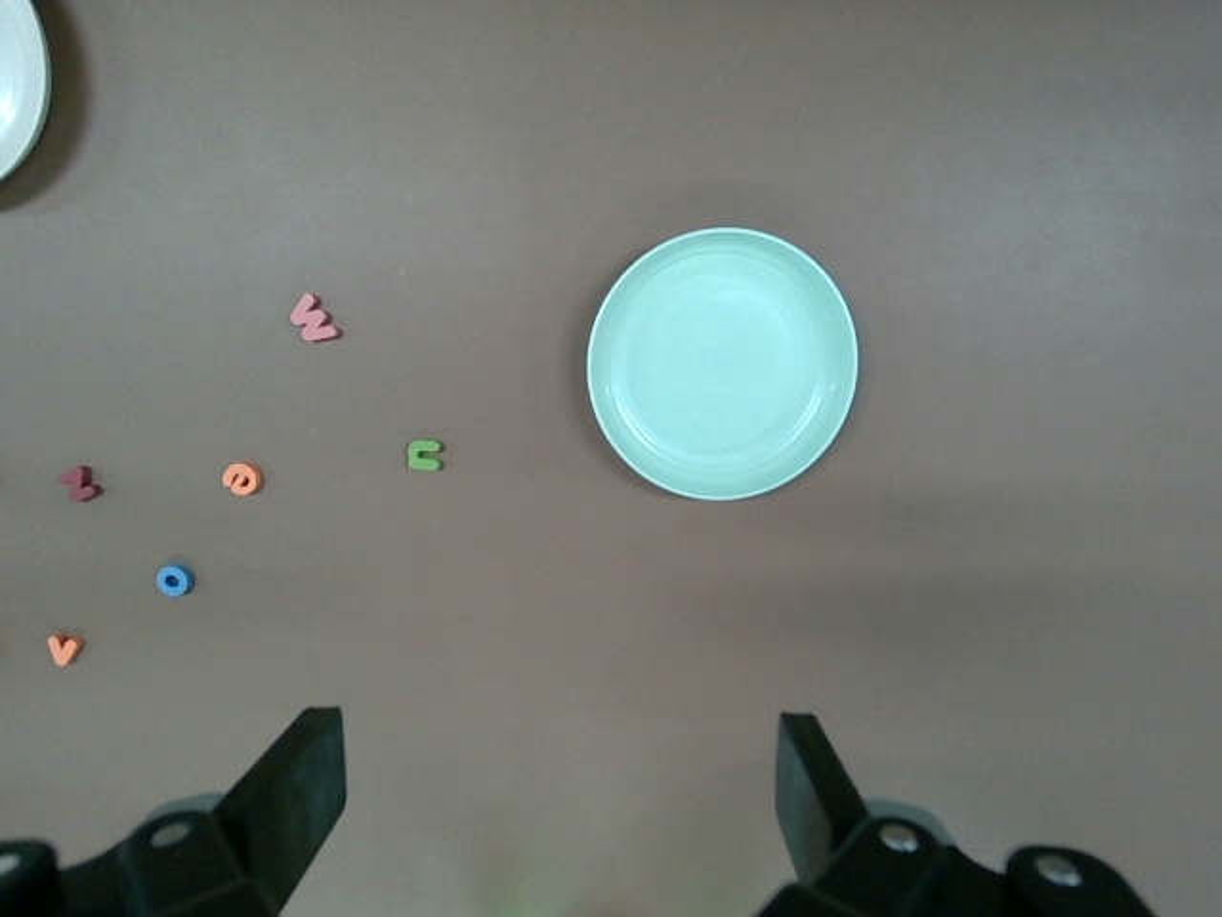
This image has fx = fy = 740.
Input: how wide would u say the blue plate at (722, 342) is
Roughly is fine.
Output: 20 cm
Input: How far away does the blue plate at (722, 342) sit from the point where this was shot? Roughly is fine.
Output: 55 cm
